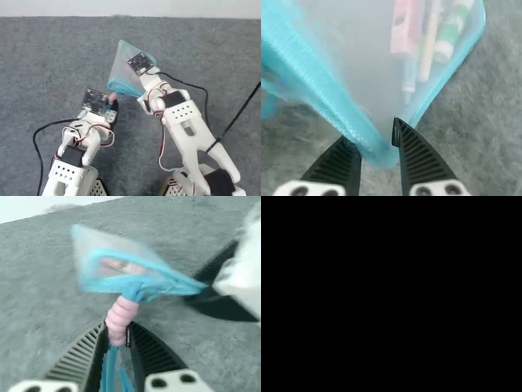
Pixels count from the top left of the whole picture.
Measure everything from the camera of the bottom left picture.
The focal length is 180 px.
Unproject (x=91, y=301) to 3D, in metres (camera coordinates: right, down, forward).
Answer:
(-0.049, 0.008, 0.236)

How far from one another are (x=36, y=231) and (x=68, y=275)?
121 mm

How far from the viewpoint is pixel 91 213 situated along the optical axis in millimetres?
333

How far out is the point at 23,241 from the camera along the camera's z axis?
302 millimetres

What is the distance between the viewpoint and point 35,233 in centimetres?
31.0

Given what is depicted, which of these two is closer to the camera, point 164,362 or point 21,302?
point 164,362

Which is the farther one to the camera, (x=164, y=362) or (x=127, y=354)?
(x=127, y=354)

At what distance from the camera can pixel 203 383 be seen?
7.1 cm

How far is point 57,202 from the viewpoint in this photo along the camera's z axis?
1.140 feet

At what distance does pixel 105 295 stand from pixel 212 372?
0.487ft

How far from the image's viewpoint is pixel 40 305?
9.28 inches

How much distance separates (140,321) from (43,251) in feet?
0.627

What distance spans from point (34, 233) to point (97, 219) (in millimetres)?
107

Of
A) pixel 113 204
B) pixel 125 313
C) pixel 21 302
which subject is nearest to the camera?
pixel 125 313

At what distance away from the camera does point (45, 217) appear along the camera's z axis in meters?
0.332

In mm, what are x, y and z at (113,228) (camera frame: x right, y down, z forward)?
(-28, -112, 310)

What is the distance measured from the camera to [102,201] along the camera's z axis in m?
0.352
